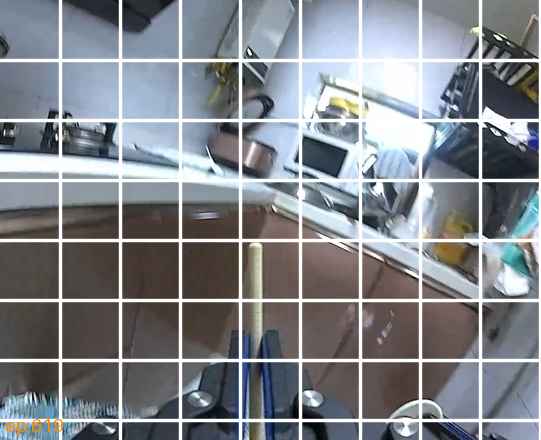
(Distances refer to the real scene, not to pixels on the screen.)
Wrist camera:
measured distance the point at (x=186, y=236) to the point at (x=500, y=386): 38 in.
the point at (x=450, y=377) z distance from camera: 36 in.
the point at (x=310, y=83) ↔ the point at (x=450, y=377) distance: 62 in.
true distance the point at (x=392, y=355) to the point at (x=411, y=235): 27 in.
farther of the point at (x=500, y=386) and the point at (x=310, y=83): The point at (x=310, y=83).
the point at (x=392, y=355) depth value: 38 in.
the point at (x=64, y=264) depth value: 14 in.
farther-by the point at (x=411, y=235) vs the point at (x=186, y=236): 31 in.
